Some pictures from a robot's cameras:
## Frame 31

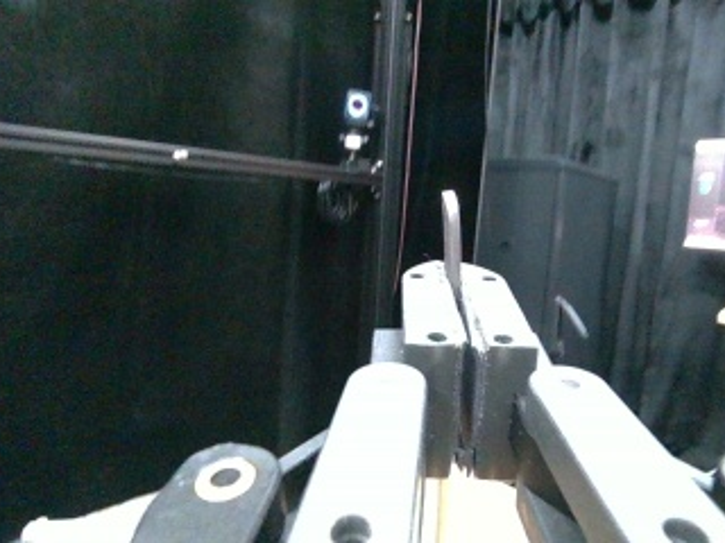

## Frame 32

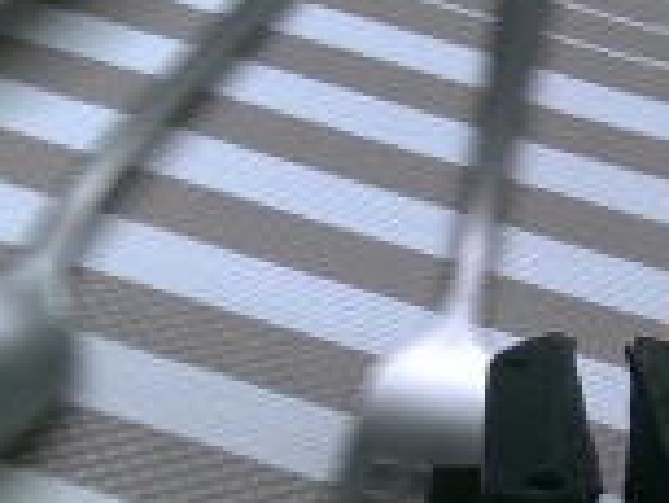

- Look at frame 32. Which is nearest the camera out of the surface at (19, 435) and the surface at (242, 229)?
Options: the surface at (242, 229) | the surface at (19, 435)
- the surface at (19, 435)
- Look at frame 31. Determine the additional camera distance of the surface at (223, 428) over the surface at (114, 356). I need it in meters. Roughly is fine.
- 0.2 m.
